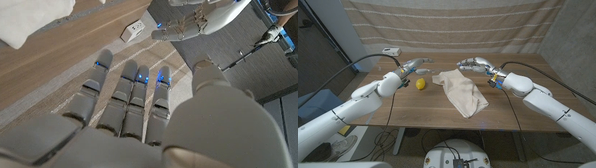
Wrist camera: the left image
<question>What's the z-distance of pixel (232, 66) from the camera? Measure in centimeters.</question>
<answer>It's about 213.3 cm away.</answer>
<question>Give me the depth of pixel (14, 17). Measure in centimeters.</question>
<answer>Around 28.1 cm.</answer>
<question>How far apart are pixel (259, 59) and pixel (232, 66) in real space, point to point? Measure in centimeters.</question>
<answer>Close to 29.9 cm.</answer>
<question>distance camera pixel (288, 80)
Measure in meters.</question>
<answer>About 1.897 m from the camera.</answer>
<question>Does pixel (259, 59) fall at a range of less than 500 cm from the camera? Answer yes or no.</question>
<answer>Yes.</answer>
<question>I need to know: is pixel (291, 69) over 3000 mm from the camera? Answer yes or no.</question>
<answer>No.</answer>
